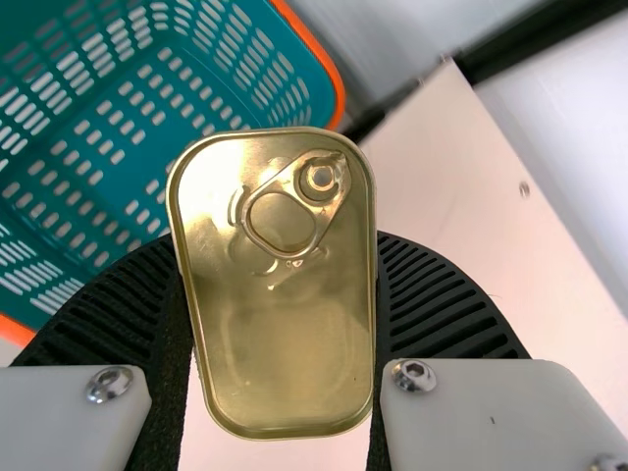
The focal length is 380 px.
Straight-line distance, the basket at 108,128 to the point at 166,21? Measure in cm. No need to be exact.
16

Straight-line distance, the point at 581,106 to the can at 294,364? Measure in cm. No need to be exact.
43

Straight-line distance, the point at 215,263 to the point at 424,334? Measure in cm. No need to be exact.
6

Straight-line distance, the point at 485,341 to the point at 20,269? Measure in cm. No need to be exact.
44

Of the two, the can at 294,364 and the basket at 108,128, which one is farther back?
basket

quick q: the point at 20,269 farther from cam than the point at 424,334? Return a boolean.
True

